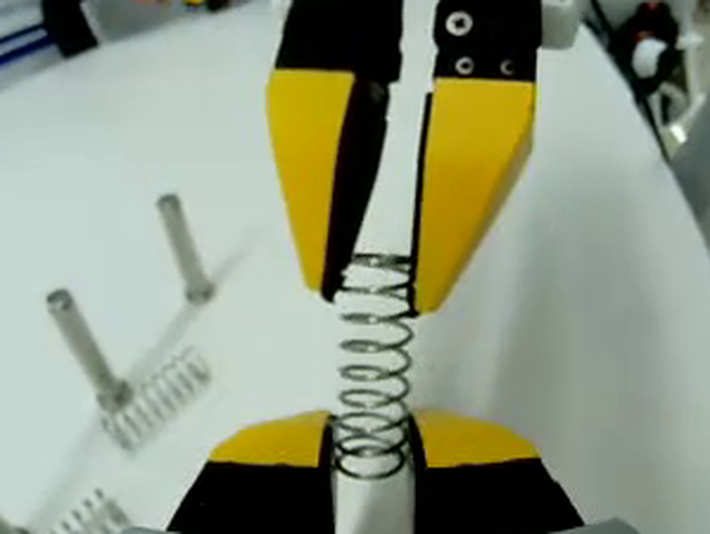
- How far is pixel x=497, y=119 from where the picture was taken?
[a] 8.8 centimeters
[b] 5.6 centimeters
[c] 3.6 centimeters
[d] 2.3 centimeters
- a
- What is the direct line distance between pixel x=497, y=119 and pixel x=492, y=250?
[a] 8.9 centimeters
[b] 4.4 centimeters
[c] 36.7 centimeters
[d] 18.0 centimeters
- d
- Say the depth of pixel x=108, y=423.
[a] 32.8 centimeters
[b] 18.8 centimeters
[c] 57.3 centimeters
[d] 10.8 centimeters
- b
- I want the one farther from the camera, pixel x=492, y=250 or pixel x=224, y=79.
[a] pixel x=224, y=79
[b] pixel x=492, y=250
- a
